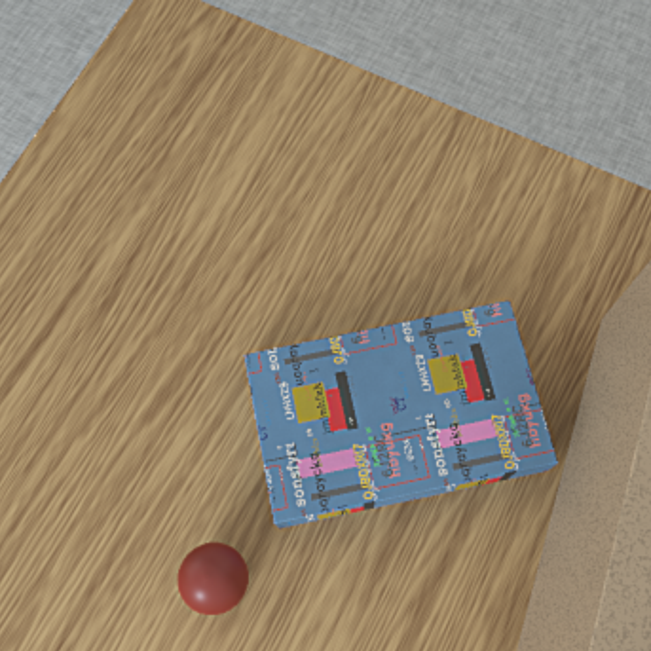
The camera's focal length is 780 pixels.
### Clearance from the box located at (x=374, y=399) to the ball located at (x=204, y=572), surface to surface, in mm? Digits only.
28

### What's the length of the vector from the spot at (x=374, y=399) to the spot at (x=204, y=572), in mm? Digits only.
147

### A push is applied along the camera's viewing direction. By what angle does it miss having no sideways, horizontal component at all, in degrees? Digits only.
21

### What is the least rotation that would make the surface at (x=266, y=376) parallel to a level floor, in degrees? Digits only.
0

